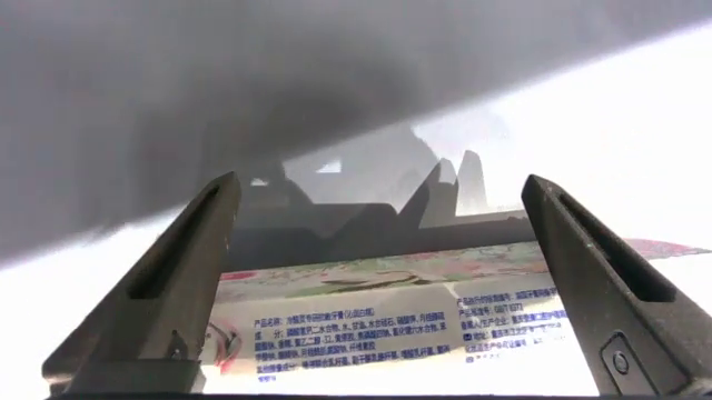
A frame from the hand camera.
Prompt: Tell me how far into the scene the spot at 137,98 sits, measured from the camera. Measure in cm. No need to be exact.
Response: Approximately 16 centimeters.

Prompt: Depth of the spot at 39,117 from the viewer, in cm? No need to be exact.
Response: About 16 centimeters from the camera.

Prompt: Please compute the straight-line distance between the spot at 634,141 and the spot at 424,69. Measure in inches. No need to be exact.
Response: Roughly 4 inches in a straight line.

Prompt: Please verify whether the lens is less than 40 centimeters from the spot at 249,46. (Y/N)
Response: Y

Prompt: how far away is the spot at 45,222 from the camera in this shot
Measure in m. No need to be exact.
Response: That's 0.16 meters.

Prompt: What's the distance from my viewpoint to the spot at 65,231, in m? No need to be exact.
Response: Approximately 0.16 meters.

